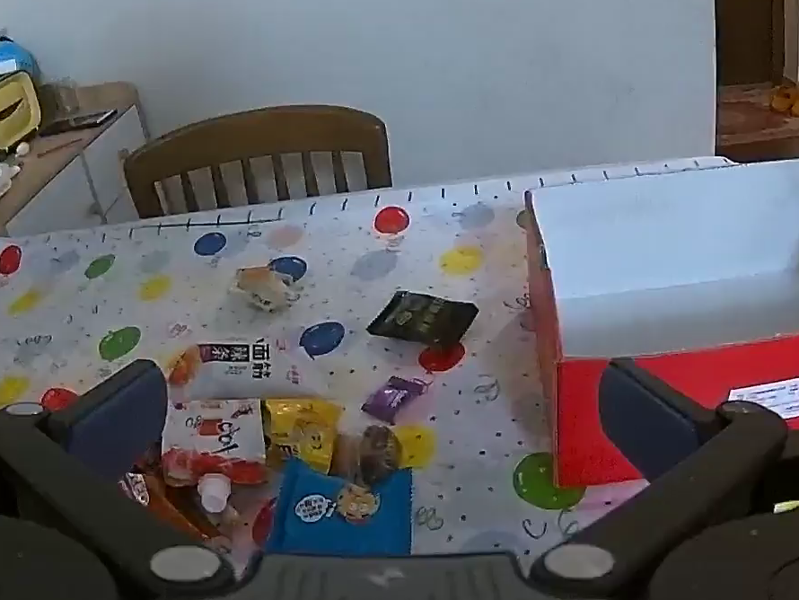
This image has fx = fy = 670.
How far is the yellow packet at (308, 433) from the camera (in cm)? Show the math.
True size ≈ 4.9 cm
Edges: (265, 425), (335, 438)
Size in the image = √((335 − 265)² + (438 − 425)²) = 71 px
Depth = focal length × true size / size in the image = 670 × 4.9 / 71 = 46.2 cm
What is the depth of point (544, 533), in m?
0.36
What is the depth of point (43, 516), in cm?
6.5
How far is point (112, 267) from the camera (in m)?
0.77
